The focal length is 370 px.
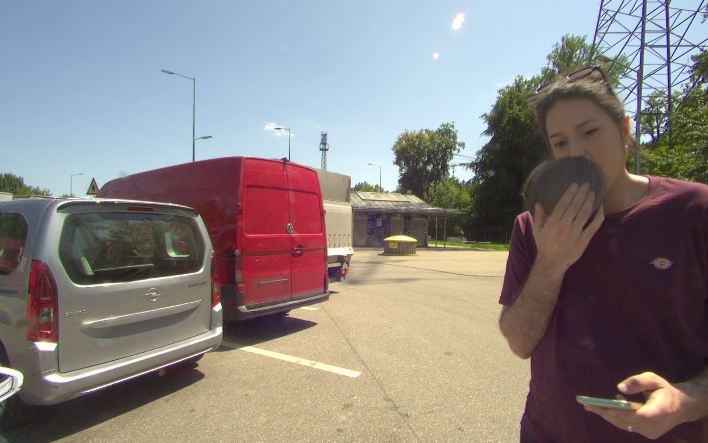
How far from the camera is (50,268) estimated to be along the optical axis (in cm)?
271

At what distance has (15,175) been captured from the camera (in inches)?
2678

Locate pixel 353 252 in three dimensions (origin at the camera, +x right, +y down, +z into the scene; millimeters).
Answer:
(-18, 767, 9536)

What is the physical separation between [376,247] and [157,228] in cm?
2411

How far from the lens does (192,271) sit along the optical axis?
12.2ft

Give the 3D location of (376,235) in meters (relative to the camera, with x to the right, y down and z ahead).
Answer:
(1.77, 1.09, 29.56)

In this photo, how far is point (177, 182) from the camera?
5794mm

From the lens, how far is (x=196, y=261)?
12.6 feet

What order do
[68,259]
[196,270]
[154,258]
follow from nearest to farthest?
[68,259]
[154,258]
[196,270]

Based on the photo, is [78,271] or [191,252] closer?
[78,271]

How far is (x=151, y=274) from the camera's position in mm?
3295

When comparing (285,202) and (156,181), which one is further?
(156,181)

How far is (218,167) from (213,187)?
0.29 m

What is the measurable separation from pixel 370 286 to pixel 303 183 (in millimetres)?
5349

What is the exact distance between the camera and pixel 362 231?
29.2 metres

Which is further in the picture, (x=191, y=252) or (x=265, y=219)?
(x=265, y=219)

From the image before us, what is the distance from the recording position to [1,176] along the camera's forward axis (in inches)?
2615

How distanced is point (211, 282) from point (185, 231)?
22.3 inches

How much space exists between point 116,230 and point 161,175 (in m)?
3.28

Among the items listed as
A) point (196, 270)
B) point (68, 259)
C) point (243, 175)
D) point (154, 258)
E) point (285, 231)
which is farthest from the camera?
point (285, 231)

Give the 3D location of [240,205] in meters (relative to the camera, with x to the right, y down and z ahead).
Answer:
(-1.49, -0.21, 4.88)

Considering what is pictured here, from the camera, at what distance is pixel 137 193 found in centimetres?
652

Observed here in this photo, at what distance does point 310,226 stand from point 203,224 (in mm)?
2048
